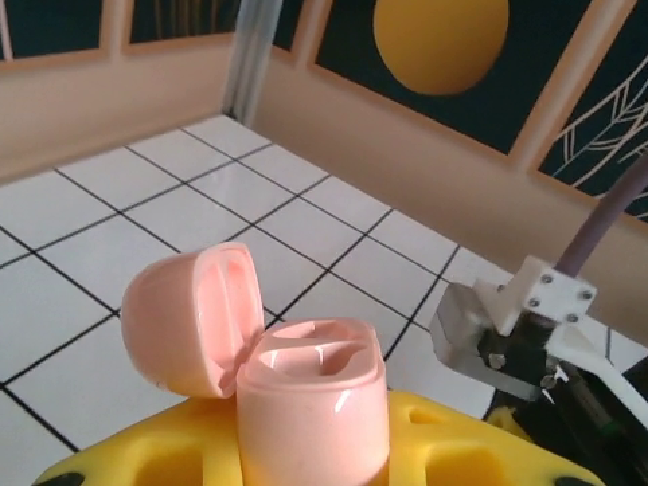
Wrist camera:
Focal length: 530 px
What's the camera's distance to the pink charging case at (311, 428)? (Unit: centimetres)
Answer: 6.9 cm.
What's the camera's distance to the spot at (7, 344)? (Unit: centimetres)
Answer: 38.1 cm.
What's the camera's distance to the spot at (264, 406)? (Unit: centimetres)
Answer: 7.0 cm.
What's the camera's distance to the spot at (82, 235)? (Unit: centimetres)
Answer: 49.4 cm.
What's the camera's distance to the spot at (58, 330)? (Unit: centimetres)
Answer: 40.4 cm.
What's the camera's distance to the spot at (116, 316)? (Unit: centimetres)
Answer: 43.4 cm.
